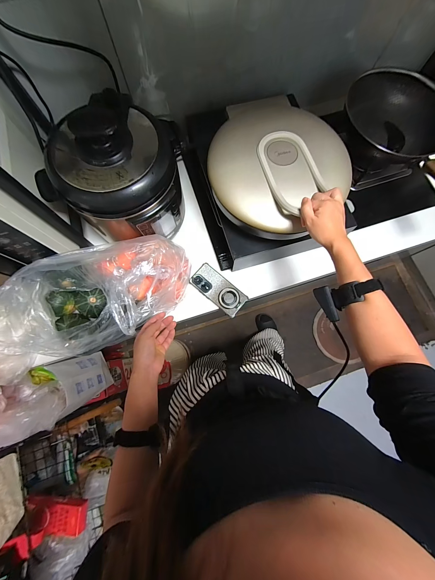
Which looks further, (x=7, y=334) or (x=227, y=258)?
(x=227, y=258)

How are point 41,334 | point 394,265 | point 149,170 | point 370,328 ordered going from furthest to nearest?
point 394,265 > point 41,334 > point 149,170 > point 370,328

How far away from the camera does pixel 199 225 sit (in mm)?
678

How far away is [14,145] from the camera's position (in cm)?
46.4

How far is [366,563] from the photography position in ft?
0.432

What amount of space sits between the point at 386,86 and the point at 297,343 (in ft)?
3.858

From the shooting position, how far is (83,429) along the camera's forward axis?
0.826 m

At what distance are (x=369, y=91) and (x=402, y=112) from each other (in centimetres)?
11.6

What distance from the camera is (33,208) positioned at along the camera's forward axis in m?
0.434

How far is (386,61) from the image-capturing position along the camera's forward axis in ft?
2.792

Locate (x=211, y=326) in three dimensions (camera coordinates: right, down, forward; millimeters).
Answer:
(-37, 223, 1355)

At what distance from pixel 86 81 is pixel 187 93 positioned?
0.249 m

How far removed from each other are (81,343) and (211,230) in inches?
17.72

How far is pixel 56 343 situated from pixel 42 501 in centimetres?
60.3

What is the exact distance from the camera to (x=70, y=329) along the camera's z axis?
1.401 ft

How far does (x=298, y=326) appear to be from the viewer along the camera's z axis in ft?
4.450

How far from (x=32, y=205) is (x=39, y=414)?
53.3 cm

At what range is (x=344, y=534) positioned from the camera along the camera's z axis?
146 mm

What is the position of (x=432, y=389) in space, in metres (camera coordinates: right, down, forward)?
(0.254, 0.117, 0.260)

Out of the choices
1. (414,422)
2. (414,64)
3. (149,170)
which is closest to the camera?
(414,422)

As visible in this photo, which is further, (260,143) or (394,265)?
(394,265)

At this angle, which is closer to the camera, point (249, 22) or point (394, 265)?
point (249, 22)

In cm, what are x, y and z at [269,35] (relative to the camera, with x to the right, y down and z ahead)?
(13.0, -63.3, 54.7)
